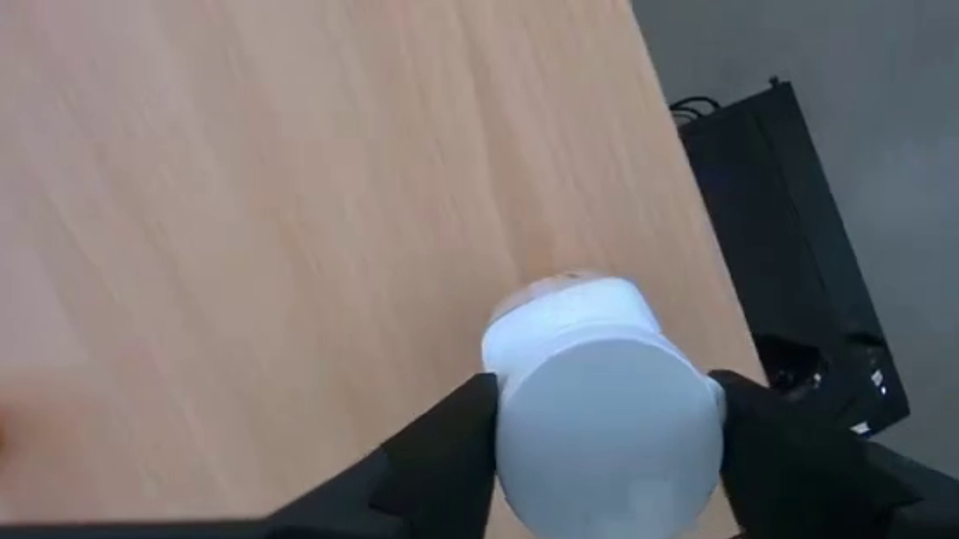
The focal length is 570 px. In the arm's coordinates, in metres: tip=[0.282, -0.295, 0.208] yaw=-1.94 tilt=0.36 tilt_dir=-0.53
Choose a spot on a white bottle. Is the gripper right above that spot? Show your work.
White bottle: at (605, 406)
Where the gripper would land: (604, 410)
Offset right in the picture ≈ -0.003 m
Offset up in the picture ≈ 0.003 m
Picture right, in the arm's axes = (cos(yaw), sin(yaw)) = (cos(-1.94), sin(-1.94)) = (-0.361, -0.933)
Picture up, in the arm's axes = (-sin(yaw), cos(yaw)) = (0.933, -0.361)
Move = offset right × picture right + offset up × picture up = -0.003 × (-0.361, -0.933) + 0.003 × (0.933, -0.361) = (0.004, 0.002) m
New position = tip + move = (0.282, -0.295) + (0.004, 0.002) = (0.286, -0.293) m
Length of the move = √(0.004² + 0.002²) = 0.004 m
Lined up (within 0.02 m)? 0.004 < 0.02, so yes
